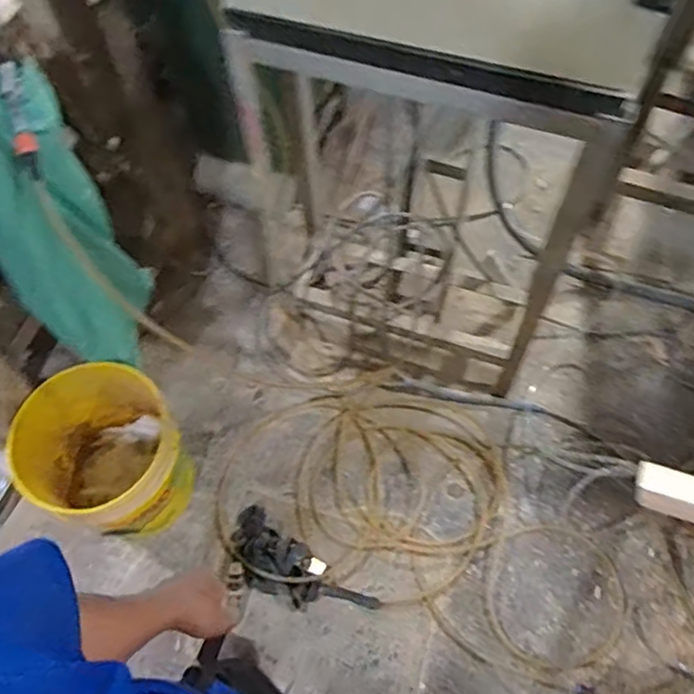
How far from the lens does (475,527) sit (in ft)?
4.959

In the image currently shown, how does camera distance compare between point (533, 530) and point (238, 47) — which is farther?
point (533, 530)

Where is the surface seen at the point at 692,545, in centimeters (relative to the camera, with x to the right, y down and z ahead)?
(78.5, 45.3, 145.4)

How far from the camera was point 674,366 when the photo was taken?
1709mm

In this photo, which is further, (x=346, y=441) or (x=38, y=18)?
(x=346, y=441)

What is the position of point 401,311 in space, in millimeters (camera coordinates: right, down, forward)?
(130, -83, 1549)

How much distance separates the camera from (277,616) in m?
1.394

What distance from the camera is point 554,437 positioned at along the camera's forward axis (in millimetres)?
1597

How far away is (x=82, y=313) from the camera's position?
4.070 feet

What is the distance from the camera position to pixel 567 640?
139.8 centimetres

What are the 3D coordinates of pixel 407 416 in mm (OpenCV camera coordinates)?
(156, 180, 1643)

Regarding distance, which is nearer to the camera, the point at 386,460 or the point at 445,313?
the point at 386,460

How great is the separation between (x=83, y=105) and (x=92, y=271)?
1.080 ft

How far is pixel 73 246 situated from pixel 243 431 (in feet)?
2.270

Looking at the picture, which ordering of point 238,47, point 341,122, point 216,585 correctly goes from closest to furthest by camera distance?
point 216,585 → point 238,47 → point 341,122

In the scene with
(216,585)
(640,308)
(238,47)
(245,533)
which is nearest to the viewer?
(216,585)

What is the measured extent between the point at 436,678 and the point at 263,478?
23.68 inches

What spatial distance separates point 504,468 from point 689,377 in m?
0.562

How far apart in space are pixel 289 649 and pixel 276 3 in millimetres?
1226

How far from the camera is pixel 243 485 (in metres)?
1.569

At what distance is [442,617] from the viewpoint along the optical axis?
1.411 meters

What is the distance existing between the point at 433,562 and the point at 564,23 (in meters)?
1.121

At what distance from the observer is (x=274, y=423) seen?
64.82 inches
